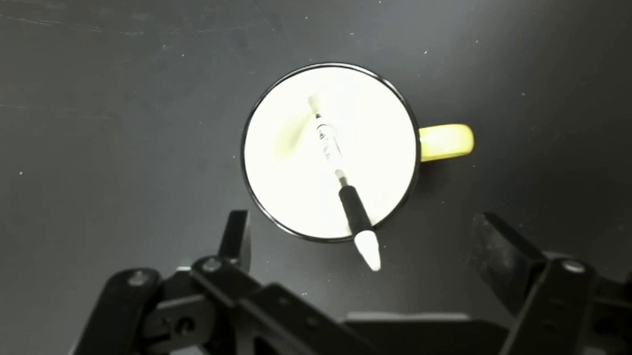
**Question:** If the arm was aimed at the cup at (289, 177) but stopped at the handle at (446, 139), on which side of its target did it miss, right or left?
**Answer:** Right.

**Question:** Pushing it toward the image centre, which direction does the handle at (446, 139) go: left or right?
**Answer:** Left.

